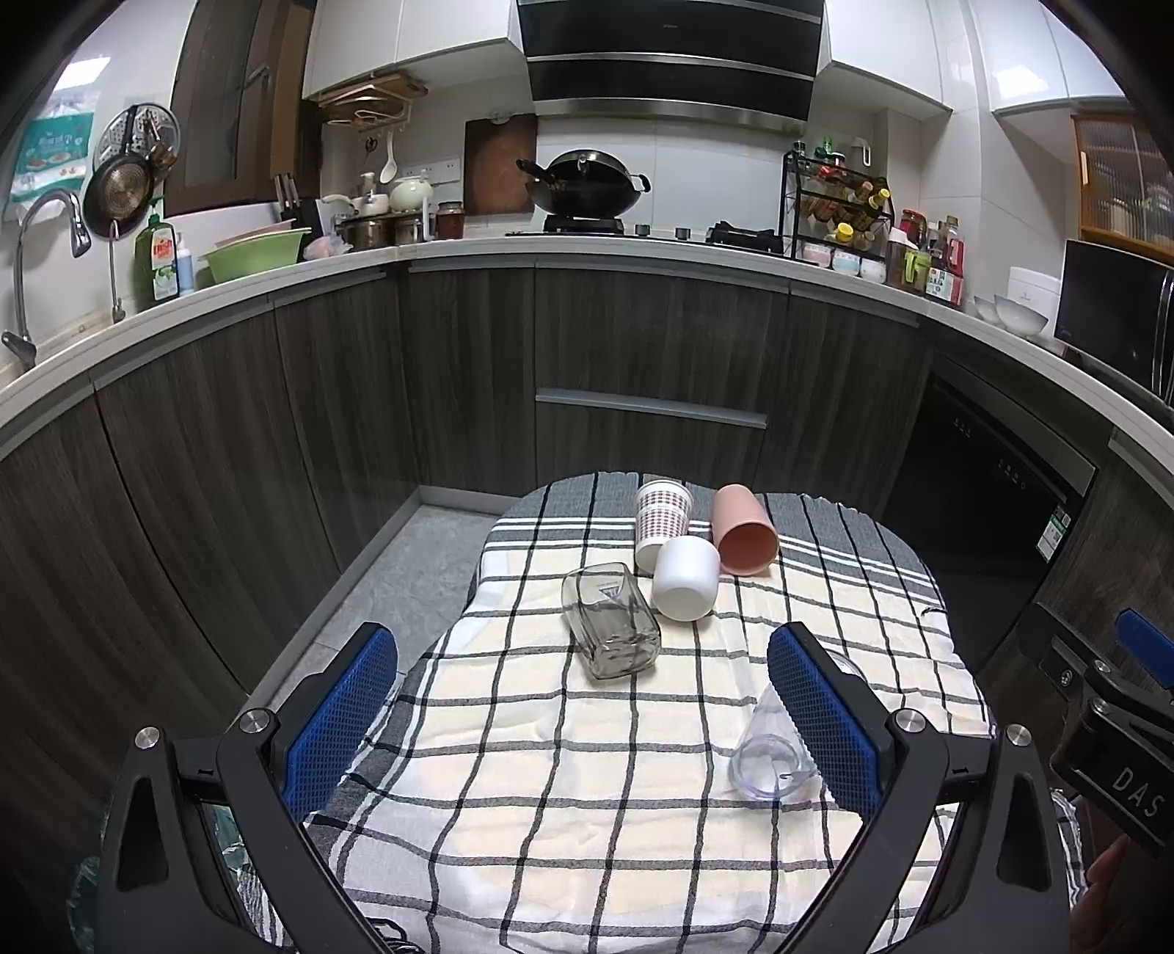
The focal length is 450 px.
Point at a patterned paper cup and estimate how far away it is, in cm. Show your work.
Location: (661, 518)
Opposite edges: (634, 526), (687, 529)
Apparent span = sqrt((687 - 634)^2 + (529 - 526)^2) = 53 px
Actual span: about 6.1 cm
Distance = focal length * actual span / apparent span = 450 * 6.1 / 53 = 51.8 cm
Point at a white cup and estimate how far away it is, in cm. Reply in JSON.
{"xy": [687, 577], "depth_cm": 41.9}
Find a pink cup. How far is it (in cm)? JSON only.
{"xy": [743, 527], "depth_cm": 51.3}
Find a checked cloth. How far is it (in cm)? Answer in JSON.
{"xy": [588, 808], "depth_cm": 27.6}
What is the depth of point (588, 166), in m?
0.91
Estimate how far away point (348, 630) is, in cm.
99.9
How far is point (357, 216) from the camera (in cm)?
127.1
